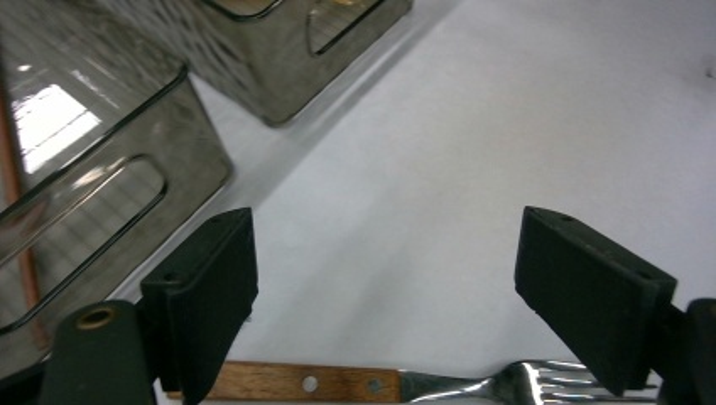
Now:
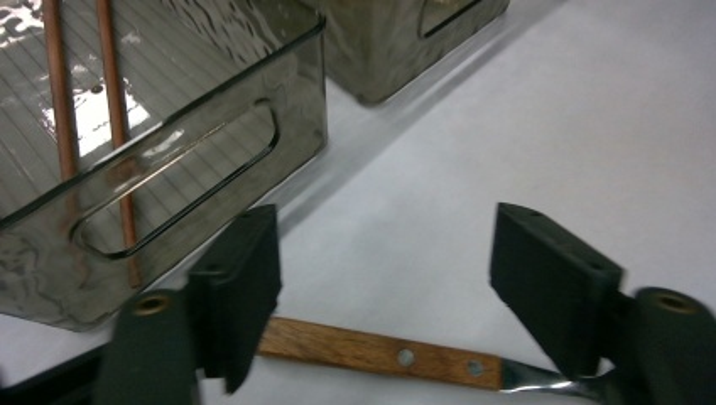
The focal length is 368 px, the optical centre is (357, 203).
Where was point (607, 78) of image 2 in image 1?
[510, 72]
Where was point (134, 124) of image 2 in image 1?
[30, 172]
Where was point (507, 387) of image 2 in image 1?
[405, 400]
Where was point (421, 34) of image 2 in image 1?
[313, 53]
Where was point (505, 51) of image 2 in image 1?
[412, 52]
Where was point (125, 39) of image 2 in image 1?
[13, 76]
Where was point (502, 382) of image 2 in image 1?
[400, 395]
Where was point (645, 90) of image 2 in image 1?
[546, 81]
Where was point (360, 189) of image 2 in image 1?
[268, 216]
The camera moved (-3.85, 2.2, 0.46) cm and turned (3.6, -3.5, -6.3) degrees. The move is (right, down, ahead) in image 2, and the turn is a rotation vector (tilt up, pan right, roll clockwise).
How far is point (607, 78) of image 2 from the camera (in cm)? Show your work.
Match in image 1: (510, 72)
Lens distortion: small
Corrected for the turn = (510, 72) rotated by (-3.6, 3.5, 6.3) degrees = (546, 113)
Shift in x = 546 - 607 = -61 px
Pixels from centre = 546 - 357 = 189 px
Depth = (focal length * move right - pixels from centre * move ahead) / shift = (368 * (-3.85) - 189 * 0.46) / (-61) = (-1416.8 - 86.94) / (-61) = -1503.74 / (-61) = 24.7 cm
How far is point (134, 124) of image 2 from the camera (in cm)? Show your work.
Match in image 1: (30, 172)
Lens distortion: small
Corrected for the turn = (30, 172) rotated by (-3.6, 3.5, 6.3) degrees = (74, 164)
Shift in x = 74 - 134 = -60 px
Pixels from centre = 74 - 357 = -283 px
Depth = (focal length * move right - pixels from centre * move ahead) / shift = (368 * (-3.85) - (-283) * 0.46) / (-60) = (-1416.8 - (-130.18)) / (-60) = -1286.62 / (-60) = 21.4 cm
